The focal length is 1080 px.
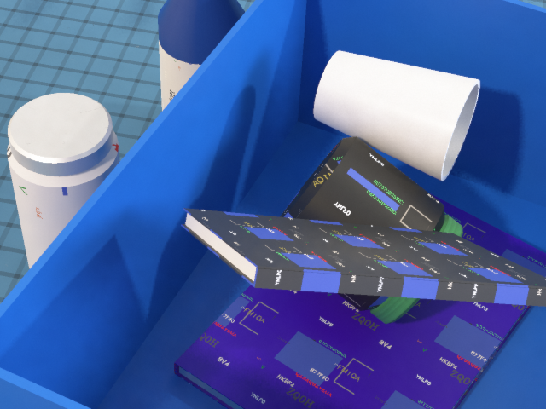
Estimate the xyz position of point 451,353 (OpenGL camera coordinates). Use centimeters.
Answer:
(11.7, -9.7, -70.5)

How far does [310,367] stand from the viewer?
0.69m

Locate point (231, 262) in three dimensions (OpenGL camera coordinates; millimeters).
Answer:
(-20, -29, -528)

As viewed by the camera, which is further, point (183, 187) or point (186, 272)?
point (186, 272)

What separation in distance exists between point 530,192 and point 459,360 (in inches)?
6.83

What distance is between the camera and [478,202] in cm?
81.8

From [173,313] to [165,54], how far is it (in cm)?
18.7

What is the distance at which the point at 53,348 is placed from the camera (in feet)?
1.93

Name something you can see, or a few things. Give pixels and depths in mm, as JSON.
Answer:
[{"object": "book", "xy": [362, 259], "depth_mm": 544}]

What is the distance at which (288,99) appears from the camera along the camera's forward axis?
83.0 centimetres

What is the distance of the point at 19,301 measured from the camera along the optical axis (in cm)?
53.2

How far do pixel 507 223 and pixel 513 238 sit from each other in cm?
2.9

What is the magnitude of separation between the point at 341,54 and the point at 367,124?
52mm

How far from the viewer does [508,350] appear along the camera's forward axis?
72.4 cm

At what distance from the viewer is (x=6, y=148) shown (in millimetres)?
843

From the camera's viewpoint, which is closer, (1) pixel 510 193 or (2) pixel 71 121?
(2) pixel 71 121

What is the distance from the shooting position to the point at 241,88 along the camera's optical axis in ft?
2.37
